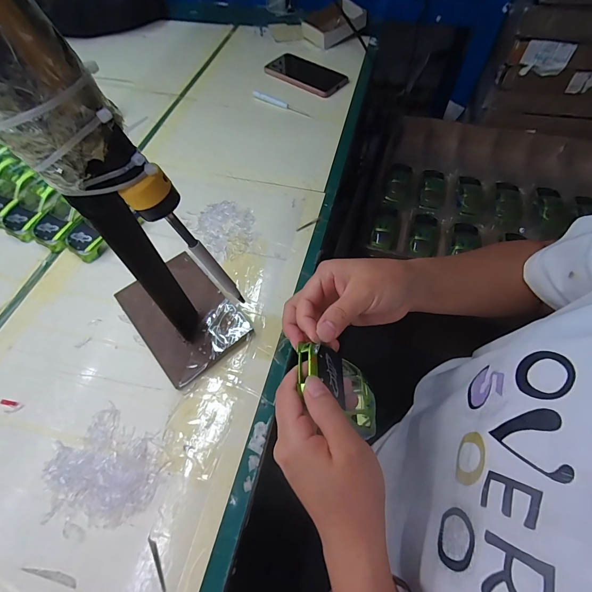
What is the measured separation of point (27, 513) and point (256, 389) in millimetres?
222

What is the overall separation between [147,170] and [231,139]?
41.9cm

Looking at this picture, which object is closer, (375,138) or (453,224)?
(453,224)

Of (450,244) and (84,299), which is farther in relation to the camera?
(450,244)

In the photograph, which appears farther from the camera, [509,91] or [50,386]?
[509,91]

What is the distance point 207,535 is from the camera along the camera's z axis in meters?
0.271

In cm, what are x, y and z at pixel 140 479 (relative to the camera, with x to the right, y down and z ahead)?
(-14.1, 16.6, 29.1)

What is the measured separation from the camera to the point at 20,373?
0.347m

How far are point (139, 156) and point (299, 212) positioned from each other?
310 millimetres

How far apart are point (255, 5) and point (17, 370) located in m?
0.945

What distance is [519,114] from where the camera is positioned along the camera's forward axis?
754 mm

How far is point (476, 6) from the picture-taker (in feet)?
2.417

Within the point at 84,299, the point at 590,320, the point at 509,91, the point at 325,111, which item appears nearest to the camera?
the point at 590,320

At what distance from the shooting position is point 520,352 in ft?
0.744

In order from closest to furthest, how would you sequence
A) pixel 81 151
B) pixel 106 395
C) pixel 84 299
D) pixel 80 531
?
pixel 81 151 < pixel 80 531 < pixel 106 395 < pixel 84 299

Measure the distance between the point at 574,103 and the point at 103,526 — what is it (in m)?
1.098

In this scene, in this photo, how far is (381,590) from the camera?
0.615ft

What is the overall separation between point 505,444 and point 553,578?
6.6 cm

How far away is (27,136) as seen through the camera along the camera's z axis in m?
0.142

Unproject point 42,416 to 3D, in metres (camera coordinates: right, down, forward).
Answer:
(-0.256, 0.122, 0.325)

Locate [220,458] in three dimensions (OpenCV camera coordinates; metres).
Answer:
(-0.071, 0.152, 0.302)

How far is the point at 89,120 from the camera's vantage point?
0.149m

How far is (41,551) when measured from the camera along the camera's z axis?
269 millimetres
